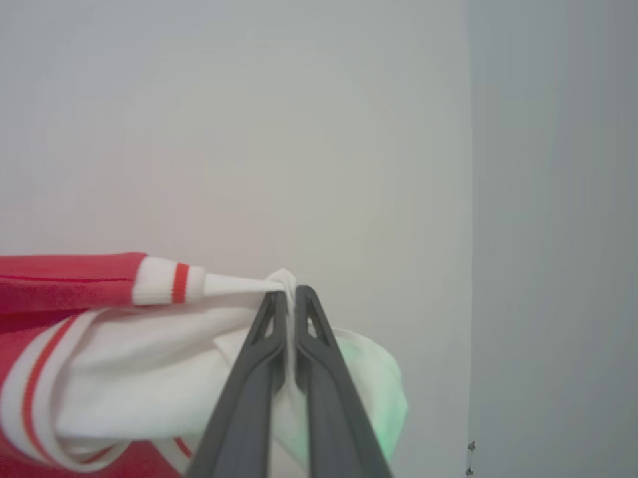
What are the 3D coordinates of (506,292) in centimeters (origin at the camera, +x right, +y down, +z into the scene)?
(19.0, 5.4, 35.3)

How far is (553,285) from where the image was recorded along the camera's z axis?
1.189 feet

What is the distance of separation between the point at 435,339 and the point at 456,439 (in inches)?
4.31

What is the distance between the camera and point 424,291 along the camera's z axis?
319 millimetres

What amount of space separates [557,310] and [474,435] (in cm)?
15.8

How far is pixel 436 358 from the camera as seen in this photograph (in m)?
0.32

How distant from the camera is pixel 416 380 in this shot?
0.32 metres

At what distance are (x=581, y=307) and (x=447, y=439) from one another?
19.8cm

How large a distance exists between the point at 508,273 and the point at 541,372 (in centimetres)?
12.0

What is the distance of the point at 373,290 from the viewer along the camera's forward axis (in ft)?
1.01

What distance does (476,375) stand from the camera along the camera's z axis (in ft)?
1.14

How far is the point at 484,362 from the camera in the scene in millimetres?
347

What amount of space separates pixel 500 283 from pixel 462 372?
0.320 ft

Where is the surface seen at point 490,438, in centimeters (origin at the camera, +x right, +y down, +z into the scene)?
(18.1, 21.2, 36.2)

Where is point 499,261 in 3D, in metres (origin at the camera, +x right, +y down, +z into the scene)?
(0.183, 0.024, 0.355)

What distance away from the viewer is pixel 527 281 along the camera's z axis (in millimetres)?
359

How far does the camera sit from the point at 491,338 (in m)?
0.35
